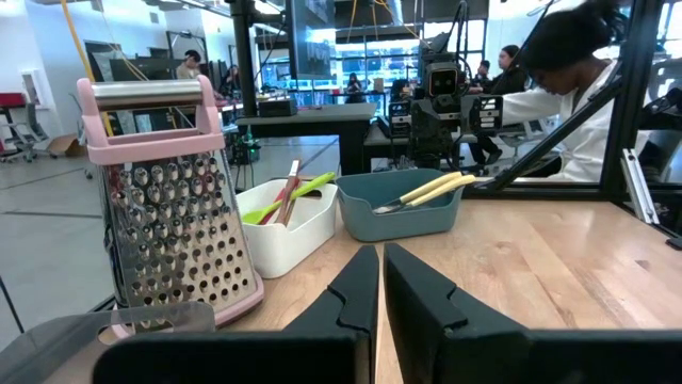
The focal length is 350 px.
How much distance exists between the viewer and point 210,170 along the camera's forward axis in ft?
1.100

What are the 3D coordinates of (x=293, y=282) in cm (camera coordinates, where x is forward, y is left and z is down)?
(45.4, 6.6, 11.4)

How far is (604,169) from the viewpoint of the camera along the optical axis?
679 mm

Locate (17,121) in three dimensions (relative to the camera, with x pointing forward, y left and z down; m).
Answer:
(5.020, 4.795, -1.091)

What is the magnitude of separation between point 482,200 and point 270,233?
1.572ft

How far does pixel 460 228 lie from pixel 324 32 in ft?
3.362

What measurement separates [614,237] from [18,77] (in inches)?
259.69

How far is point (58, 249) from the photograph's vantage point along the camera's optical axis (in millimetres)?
2538

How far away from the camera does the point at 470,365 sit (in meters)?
0.048

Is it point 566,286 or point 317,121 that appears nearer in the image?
point 566,286

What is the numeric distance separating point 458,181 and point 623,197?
0.374 meters

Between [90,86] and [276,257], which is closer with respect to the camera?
[90,86]

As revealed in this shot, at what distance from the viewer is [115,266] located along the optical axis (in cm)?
31.7

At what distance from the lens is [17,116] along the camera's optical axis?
4.971 meters

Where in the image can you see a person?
(577,86)

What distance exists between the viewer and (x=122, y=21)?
451.0cm

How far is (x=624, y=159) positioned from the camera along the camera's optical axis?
64.2 centimetres

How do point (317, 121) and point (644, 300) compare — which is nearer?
point (644, 300)
